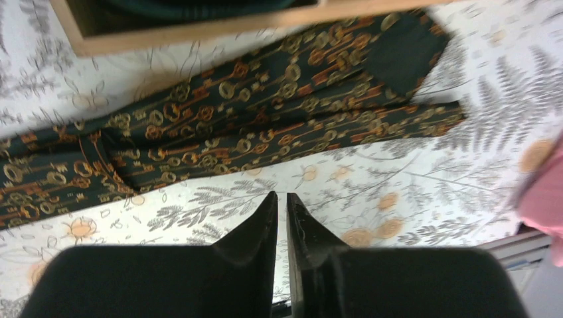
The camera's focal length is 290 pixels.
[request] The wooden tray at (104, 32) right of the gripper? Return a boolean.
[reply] false
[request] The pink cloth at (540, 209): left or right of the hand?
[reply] right
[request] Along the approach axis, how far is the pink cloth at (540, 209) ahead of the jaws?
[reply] 7.3 cm
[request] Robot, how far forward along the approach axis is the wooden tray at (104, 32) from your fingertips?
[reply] 3.5 cm
